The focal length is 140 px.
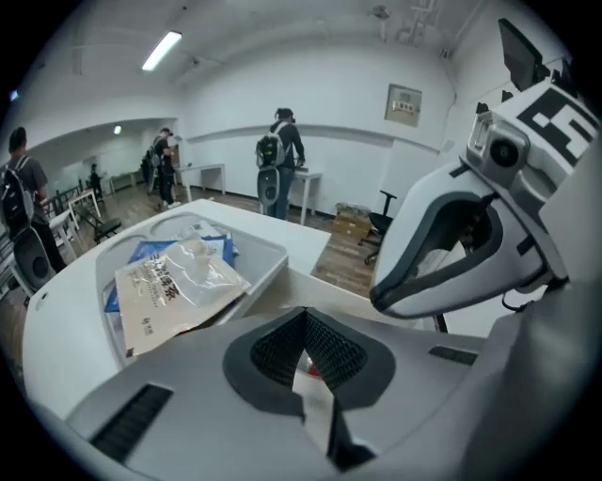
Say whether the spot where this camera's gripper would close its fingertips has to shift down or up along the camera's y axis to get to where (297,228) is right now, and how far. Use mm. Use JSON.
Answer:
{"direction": "up", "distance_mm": 78}

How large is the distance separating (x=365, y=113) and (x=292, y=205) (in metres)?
2.042

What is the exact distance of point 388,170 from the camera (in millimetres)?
1859

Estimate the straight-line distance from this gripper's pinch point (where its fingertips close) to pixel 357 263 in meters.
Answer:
1.651

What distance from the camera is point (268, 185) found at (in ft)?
5.462

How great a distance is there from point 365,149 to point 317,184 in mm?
982

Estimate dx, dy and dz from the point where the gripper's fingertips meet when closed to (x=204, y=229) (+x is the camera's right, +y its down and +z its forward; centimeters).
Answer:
(-14.5, -6.4, 5.9)

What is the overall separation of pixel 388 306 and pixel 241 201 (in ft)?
10.870

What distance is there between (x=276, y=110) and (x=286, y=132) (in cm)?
109.3

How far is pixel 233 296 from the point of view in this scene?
3.80 inches

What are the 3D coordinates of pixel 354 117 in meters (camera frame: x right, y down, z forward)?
(0.712, -1.753, 1.656)

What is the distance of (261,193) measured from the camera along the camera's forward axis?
1757mm

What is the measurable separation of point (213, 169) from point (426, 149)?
450.1cm

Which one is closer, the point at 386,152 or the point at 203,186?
the point at 386,152

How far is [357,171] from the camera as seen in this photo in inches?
82.36

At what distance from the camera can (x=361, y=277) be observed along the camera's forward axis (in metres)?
1.423

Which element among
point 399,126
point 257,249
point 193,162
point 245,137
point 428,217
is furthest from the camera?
point 193,162

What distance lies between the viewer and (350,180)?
7.245ft

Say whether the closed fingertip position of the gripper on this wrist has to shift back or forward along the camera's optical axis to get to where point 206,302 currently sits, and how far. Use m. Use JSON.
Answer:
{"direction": "back", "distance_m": 0.025}

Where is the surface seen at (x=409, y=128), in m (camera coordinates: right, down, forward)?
(1.471, -1.545, 1.433)

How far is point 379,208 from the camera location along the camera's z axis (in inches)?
87.76

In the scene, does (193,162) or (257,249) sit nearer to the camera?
(257,249)

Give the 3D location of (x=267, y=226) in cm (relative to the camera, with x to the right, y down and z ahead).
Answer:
(-11.2, -3.0, 40.9)

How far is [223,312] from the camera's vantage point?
91 mm

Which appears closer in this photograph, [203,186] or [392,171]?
[392,171]

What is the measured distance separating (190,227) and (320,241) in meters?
0.289

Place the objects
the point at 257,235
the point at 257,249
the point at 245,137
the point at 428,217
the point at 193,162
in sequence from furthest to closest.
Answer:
the point at 193,162 > the point at 245,137 > the point at 257,235 > the point at 257,249 > the point at 428,217
